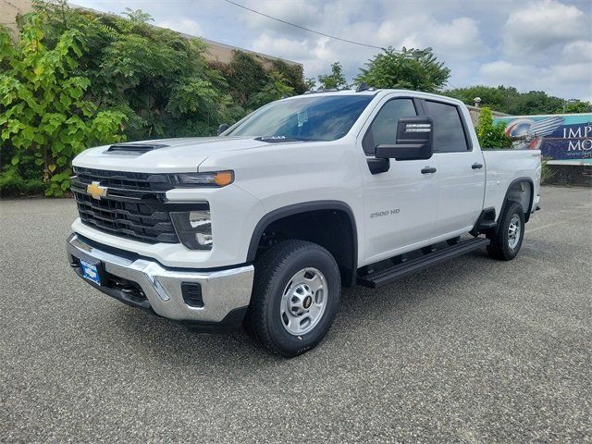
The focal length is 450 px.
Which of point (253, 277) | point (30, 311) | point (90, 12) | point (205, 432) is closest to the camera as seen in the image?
point (205, 432)

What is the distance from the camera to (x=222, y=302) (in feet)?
8.67

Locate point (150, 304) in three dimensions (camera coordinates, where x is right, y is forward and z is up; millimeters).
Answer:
(-886, 2744, -504)

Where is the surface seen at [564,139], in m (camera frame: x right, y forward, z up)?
(10.80, 18.12, 3.33)

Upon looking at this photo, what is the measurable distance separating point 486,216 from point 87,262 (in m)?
4.25

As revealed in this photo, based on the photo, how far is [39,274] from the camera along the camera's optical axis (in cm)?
495

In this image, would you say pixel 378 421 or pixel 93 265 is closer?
pixel 378 421

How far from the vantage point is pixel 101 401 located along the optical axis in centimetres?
260

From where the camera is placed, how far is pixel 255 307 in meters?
2.87

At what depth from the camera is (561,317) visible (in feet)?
13.0

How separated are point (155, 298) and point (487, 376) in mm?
2155

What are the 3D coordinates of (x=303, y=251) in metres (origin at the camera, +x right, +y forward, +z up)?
(0.05, 3.04, -0.20)

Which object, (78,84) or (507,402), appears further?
(78,84)

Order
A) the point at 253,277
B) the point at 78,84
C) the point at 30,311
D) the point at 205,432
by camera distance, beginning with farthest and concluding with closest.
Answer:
the point at 78,84, the point at 30,311, the point at 253,277, the point at 205,432

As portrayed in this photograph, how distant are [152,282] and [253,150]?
997mm

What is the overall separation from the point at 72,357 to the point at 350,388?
1.91 m

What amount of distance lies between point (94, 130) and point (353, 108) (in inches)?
306

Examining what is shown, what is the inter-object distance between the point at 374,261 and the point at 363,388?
1198 mm

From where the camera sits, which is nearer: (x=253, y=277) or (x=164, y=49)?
(x=253, y=277)

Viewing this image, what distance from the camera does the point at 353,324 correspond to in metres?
3.75

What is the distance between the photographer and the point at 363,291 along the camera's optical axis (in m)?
4.61

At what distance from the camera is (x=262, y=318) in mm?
2859

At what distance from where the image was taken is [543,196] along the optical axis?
45.6ft
